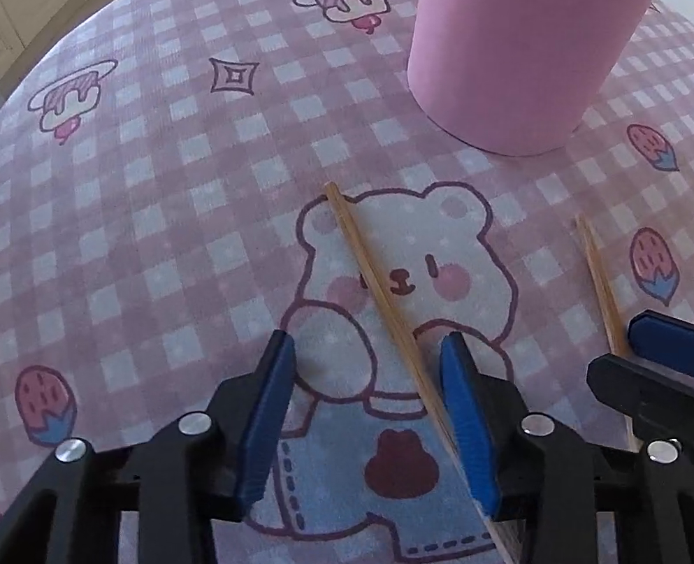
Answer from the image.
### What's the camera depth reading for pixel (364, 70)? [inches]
6.7 inches

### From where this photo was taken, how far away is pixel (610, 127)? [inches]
6.4 inches

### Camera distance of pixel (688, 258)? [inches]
5.5 inches

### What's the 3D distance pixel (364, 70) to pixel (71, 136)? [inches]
5.3 inches

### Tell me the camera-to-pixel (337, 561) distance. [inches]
4.1 inches

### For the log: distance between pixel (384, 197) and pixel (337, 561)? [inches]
4.6 inches

